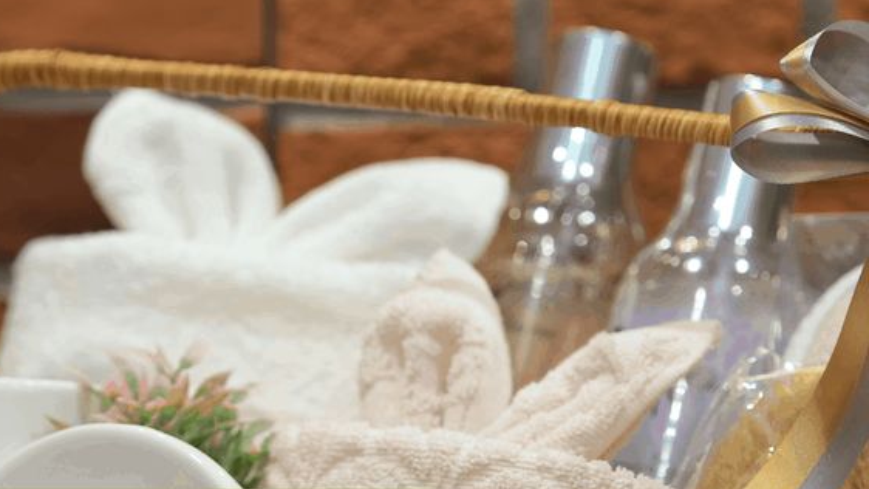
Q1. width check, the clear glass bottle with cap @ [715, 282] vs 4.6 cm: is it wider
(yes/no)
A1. Yes.

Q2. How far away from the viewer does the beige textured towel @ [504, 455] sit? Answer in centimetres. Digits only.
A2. 92.8

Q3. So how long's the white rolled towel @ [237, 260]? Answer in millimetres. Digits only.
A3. 212

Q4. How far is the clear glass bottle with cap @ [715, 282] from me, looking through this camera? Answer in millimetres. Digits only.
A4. 1070

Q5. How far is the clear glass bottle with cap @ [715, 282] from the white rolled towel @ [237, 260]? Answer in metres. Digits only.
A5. 0.236

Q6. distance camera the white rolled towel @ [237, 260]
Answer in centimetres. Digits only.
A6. 121.2

